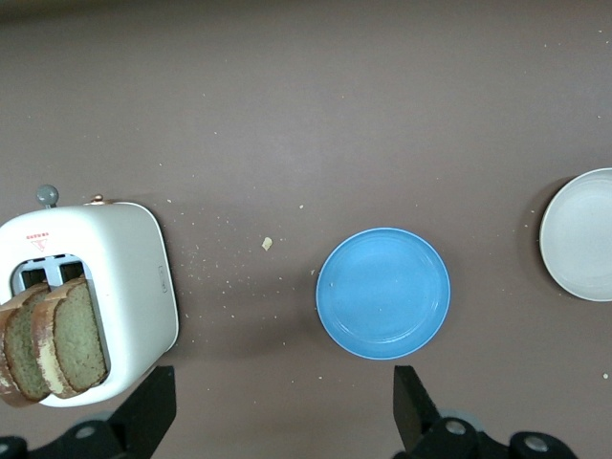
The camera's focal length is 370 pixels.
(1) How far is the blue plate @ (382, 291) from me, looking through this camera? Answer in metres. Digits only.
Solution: 0.563
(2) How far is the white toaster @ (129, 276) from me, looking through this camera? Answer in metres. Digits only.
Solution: 0.427
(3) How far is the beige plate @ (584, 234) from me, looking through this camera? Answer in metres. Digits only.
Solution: 0.542
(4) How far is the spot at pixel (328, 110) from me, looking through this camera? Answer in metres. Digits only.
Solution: 0.542
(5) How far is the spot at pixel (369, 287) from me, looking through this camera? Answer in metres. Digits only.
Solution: 0.562
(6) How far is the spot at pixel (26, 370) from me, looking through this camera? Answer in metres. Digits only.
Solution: 0.351
